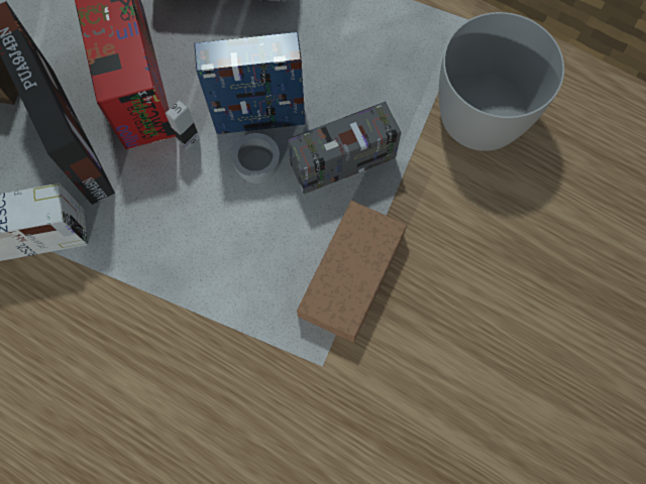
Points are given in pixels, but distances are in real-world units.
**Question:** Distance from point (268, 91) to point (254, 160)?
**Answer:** around 7 centimetres

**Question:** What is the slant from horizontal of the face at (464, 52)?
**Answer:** around 83°

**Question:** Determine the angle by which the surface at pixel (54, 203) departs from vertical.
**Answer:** around 90°

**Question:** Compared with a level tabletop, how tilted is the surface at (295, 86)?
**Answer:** around 90°

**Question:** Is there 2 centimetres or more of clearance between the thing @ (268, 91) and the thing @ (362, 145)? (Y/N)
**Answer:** Y

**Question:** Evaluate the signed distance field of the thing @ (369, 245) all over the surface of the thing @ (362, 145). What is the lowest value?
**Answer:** around 3 centimetres

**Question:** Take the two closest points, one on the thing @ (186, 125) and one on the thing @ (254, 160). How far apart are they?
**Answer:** around 4 centimetres

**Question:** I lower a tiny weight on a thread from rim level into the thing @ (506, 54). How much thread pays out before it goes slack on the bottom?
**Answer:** around 7 centimetres

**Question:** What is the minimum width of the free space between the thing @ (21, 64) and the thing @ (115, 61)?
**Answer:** around 2 centimetres

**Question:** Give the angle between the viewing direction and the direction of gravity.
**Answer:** around 18°

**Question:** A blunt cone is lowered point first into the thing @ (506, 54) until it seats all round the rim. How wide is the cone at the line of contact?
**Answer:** around 9 centimetres

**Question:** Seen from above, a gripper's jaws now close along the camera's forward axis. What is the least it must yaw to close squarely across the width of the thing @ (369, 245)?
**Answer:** around 65°

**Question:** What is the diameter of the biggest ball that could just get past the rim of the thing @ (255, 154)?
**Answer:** around 3 centimetres

